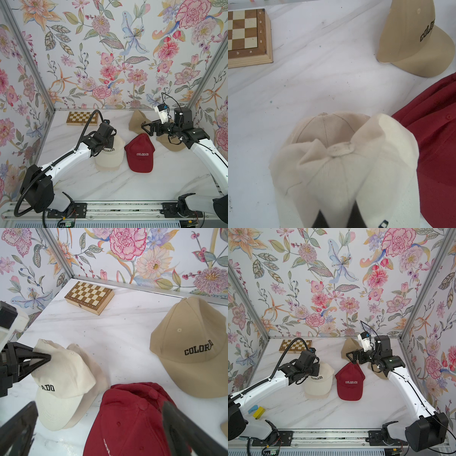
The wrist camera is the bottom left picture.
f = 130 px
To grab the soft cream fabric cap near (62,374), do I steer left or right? left
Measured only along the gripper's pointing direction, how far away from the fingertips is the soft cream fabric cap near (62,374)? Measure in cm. 16.0
